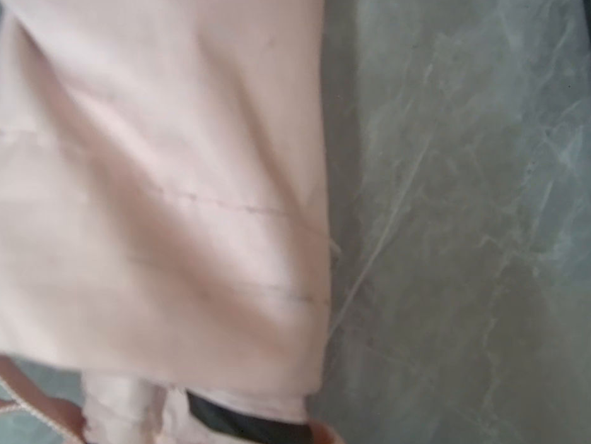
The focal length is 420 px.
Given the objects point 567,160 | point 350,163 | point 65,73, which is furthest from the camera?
point 567,160

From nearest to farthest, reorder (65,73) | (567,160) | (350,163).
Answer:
(65,73), (350,163), (567,160)

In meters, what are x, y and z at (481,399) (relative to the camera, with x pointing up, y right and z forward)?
(-0.047, 0.051, 0.131)

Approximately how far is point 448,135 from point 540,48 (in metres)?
0.042

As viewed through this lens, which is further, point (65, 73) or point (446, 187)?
point (446, 187)

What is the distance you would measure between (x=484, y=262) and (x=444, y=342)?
0.082ft

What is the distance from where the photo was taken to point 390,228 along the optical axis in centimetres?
12.6

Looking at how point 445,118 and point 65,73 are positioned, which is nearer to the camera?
point 65,73

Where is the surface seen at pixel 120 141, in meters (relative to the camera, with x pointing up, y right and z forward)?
(0.011, -0.027, 0.061)

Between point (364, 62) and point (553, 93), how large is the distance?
0.062m

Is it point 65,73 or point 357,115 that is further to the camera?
point 357,115

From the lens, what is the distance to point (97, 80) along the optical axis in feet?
0.200

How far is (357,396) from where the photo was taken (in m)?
0.117

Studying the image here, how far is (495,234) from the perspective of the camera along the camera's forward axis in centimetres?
13.8

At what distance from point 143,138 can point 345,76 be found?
7.8 centimetres

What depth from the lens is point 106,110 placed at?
61 millimetres

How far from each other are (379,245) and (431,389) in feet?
0.131

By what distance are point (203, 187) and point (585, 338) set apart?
0.135 meters

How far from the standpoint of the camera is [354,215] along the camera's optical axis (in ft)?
0.401

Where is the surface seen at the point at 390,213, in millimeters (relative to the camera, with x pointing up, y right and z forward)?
(2, 25, 126)

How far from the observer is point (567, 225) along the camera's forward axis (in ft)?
0.486

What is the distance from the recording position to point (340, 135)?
124 mm

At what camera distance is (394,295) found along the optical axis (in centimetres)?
12.4
